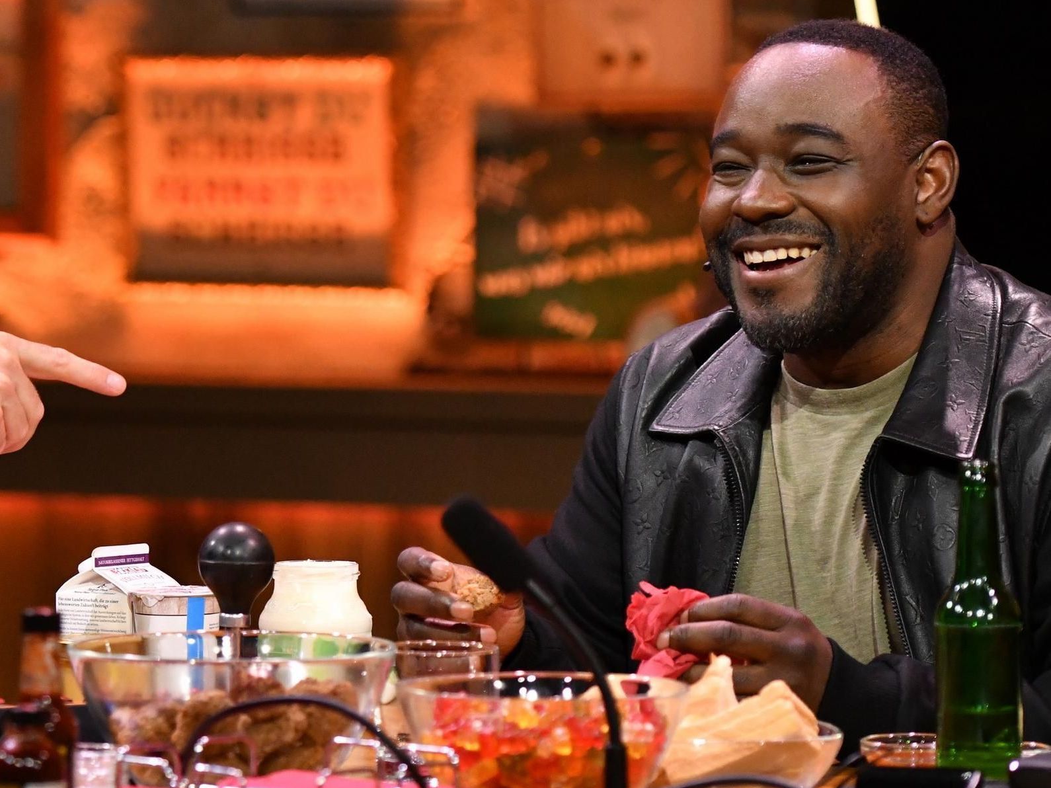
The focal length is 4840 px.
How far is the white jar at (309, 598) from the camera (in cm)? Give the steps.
Edges: (259, 616), (372, 621)
Actual span ≈ 10.8 cm
Span in the image = √((372 − 259)² + (621 − 616)²) = 113 px
Distance = focal length × actual span ÷ span in the image = 4840 × 10.8 ÷ 113 = 462.6 cm
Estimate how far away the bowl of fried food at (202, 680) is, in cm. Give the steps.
Edges: (72, 660), (390, 676)
Actual span ≈ 23.5 cm
Span in the image = √((390 − 72)² + (676 − 660)²) = 318 px
Distance = focal length × actual span ÷ span in the image = 4840 × 23.5 ÷ 318 = 357.7 cm
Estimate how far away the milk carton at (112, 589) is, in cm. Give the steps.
Edges: (147, 544), (62, 634)
Actual span ≈ 11.9 cm
Span in the image = √((147 − 62)² + (634 − 544)²) = 124 px
Distance = focal length × actual span ÷ span in the image = 4840 × 11.9 ÷ 124 = 464.5 cm
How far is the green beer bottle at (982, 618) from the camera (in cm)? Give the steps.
Edges: (978, 459), (976, 770)
Actual span ≈ 25.1 cm
Span in the image = √((978 − 976)² + (770 − 459)²) = 311 px
Distance = focal length × actual span ÷ span in the image = 4840 × 25.1 ÷ 311 = 390.6 cm
